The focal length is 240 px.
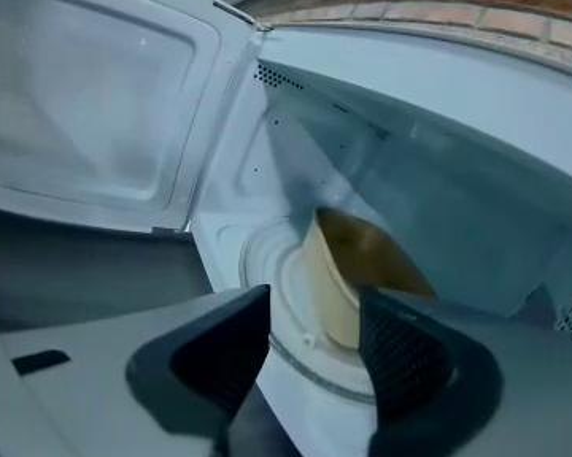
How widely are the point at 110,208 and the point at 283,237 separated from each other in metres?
0.192

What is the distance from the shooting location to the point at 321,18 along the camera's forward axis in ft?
1.765

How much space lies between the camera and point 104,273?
197 millimetres

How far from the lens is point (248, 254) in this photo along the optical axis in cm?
23.9

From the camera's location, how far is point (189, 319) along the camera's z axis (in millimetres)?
82

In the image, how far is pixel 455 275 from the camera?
0.266m

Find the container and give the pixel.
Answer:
[355, 275]

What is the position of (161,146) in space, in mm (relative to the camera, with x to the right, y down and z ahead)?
(-121, -72, 208)

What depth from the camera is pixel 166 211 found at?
250mm

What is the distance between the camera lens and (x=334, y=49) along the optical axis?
10.5 centimetres

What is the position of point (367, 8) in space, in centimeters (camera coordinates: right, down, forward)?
(19.4, -53.1, 40.3)

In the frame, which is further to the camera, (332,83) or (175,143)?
(175,143)

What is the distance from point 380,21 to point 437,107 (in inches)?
21.38

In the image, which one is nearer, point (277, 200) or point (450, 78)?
point (450, 78)

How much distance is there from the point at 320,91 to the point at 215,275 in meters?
0.213

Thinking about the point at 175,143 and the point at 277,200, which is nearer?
the point at 175,143

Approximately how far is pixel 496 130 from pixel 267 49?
182 millimetres

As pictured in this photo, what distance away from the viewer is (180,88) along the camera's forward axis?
179 millimetres
